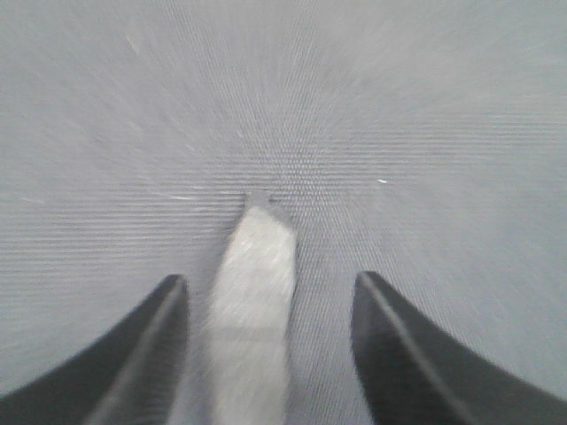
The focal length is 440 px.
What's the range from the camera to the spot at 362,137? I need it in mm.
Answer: I'd estimate 220 mm.
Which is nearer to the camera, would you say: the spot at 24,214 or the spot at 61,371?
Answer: The spot at 61,371 is the nearer one.
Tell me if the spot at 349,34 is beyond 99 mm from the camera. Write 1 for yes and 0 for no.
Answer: 1
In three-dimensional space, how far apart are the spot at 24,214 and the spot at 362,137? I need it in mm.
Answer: ~162 mm
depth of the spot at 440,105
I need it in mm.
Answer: Maybe 227 mm.
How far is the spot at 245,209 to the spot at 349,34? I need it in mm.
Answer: Roughly 106 mm.
